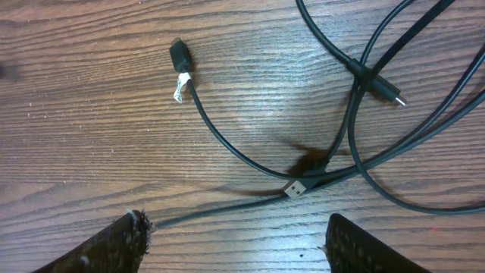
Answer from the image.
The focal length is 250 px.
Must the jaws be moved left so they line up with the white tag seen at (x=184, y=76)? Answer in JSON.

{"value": true}

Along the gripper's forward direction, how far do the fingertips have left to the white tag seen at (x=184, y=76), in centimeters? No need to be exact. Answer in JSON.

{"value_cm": 10}

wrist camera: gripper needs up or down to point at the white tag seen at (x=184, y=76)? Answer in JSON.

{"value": "up"}

